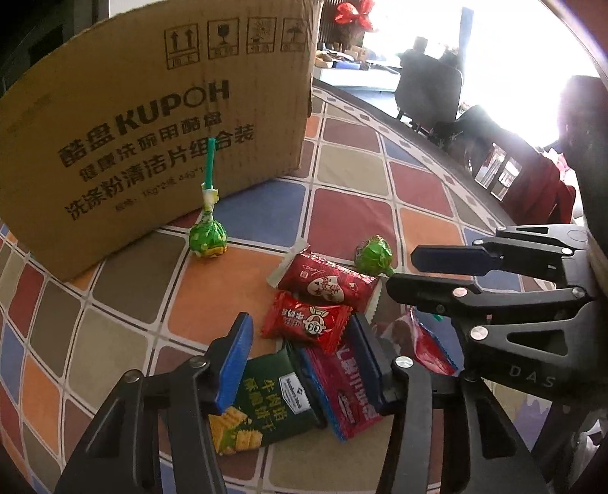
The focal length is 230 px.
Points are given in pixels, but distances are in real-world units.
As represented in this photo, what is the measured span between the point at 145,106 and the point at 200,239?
3.38 inches

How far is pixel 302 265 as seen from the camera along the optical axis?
13.2 centimetres

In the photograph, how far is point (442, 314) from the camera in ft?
0.31

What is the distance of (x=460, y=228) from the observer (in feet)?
0.63

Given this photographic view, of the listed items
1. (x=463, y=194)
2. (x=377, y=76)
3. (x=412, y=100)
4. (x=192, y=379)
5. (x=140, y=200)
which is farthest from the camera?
(x=377, y=76)

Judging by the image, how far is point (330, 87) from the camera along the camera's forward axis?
348 mm

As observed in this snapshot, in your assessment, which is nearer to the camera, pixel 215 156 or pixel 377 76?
pixel 215 156

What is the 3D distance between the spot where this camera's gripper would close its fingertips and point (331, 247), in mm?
58

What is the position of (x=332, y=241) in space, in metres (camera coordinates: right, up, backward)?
(0.023, 0.012, -0.166)

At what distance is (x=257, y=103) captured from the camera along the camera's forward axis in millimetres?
119

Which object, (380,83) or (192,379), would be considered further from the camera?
(380,83)

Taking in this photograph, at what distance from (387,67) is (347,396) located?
3.48m

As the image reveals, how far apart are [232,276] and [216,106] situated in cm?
10.5

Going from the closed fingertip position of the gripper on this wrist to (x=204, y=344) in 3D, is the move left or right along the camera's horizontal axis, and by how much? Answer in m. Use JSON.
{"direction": "left", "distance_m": 0.055}

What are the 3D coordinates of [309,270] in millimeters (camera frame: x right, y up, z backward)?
(5, -7, -130)

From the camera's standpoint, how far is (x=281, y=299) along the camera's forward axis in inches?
5.18

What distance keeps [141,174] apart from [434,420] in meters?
0.24

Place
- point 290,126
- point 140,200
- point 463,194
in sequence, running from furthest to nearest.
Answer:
point 463,194, point 290,126, point 140,200

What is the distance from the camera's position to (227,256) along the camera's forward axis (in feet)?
0.49

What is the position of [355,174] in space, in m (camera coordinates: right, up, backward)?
(0.052, 0.080, -0.210)

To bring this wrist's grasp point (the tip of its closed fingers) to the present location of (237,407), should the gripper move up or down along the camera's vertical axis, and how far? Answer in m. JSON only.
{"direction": "down", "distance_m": 0.038}

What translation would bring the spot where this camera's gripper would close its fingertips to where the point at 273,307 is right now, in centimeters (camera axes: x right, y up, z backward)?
(-1.6, 0.7, -0.2)

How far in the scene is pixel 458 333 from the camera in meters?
0.08

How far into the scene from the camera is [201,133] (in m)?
0.12

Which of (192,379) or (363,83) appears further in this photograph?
(363,83)

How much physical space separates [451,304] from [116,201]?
7.59 inches

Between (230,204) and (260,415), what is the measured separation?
0.483 ft
